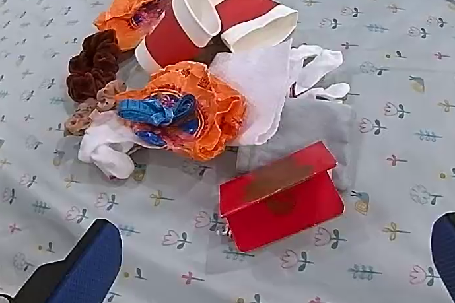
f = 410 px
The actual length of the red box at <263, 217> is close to 89 mm.
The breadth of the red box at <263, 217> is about 57 mm.
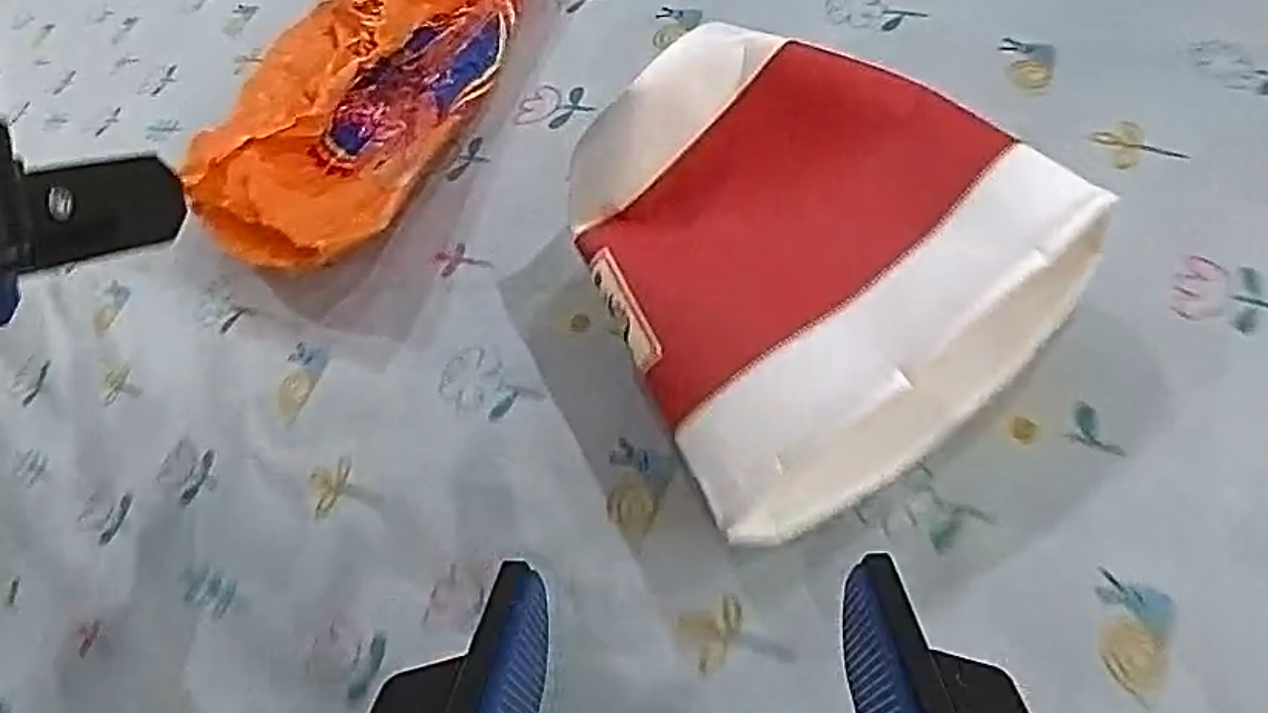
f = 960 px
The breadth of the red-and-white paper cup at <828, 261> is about 78 mm.
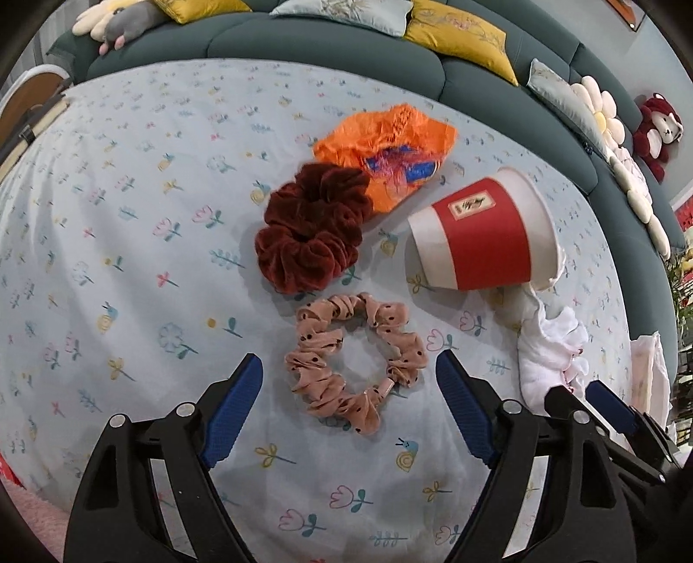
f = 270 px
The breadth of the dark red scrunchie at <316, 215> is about 58 mm.
